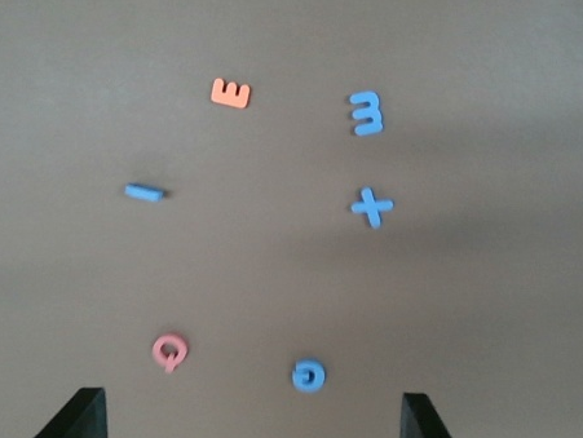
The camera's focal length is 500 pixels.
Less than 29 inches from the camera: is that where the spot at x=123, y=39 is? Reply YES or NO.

YES

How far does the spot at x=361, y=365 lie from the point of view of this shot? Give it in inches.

19.8 inches

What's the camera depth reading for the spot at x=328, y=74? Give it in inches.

17.6 inches

